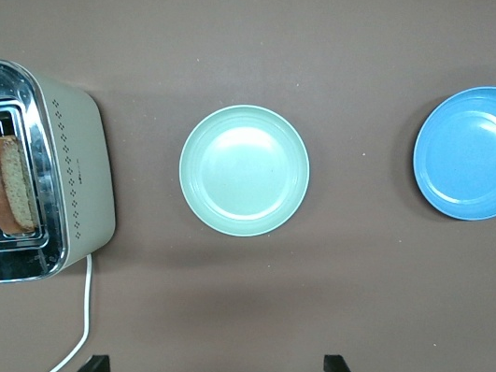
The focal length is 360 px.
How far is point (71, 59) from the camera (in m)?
0.55
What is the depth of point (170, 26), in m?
0.54
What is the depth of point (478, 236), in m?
0.59
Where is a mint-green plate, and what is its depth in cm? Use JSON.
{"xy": [243, 158], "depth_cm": 56.9}
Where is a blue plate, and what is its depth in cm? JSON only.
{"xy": [474, 161], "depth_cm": 56.3}
